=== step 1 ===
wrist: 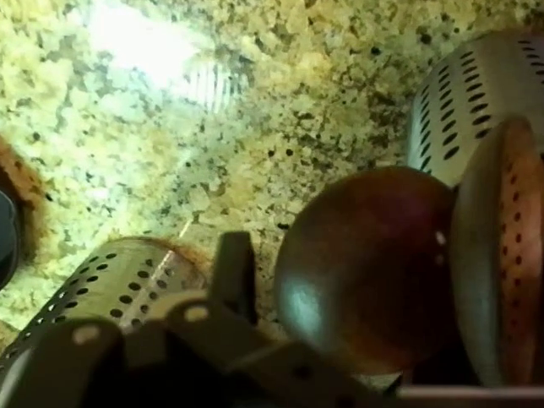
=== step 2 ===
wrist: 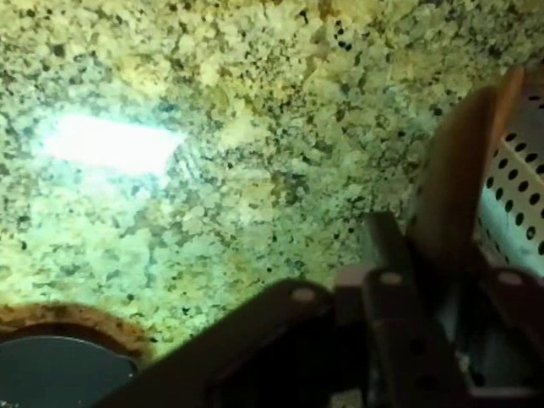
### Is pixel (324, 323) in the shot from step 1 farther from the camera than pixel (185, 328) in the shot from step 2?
No.

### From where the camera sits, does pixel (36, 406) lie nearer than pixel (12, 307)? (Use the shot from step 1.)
Yes.

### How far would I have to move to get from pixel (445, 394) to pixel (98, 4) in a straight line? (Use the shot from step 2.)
14.8 in.

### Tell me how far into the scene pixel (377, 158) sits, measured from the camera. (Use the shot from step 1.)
16.5 in.

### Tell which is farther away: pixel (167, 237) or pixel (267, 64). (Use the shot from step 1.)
Pixel (167, 237).

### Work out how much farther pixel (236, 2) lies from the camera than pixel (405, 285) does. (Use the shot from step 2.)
11.3 in.

